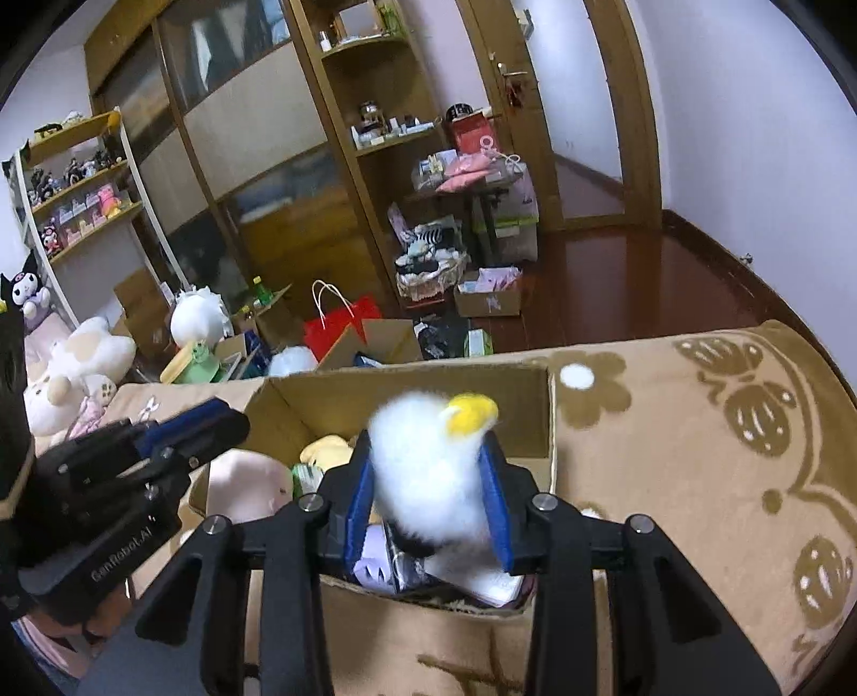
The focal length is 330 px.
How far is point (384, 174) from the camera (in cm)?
122.4
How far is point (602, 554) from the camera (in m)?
0.062
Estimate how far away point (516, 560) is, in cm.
6.3
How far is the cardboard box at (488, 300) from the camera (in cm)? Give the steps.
Physical size ≈ 23.4 cm
Edges: (455, 303), (520, 298)
Size in pixels = √((520 − 455)² + (303 − 298)²) = 65 px
Depth = focal length × physical size ÷ size in pixels = 330 × 23.4 ÷ 65 = 118.8 cm
